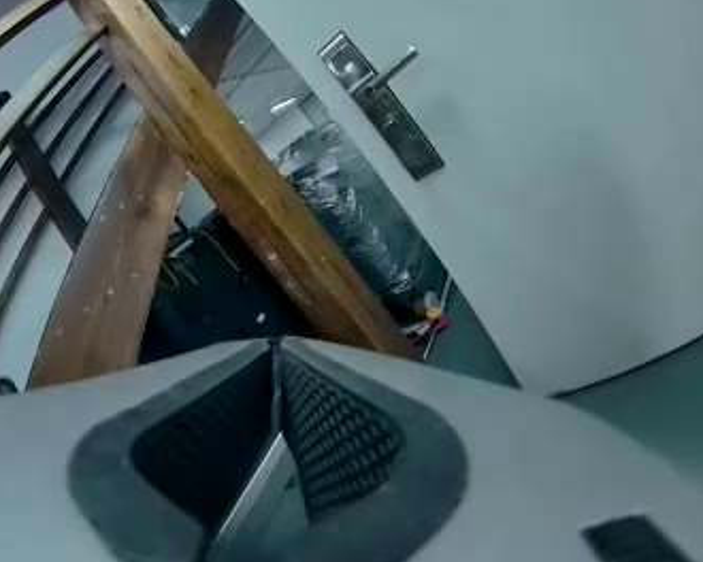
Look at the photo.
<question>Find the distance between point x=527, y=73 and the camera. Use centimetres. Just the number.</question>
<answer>48.8</answer>
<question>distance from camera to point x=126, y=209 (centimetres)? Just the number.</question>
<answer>64.5</answer>
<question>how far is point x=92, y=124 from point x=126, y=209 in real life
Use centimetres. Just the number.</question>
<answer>187.1</answer>
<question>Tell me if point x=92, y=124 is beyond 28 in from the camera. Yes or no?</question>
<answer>Yes</answer>
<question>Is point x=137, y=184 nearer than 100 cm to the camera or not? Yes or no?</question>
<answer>Yes</answer>
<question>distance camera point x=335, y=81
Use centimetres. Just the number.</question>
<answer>57.5</answer>
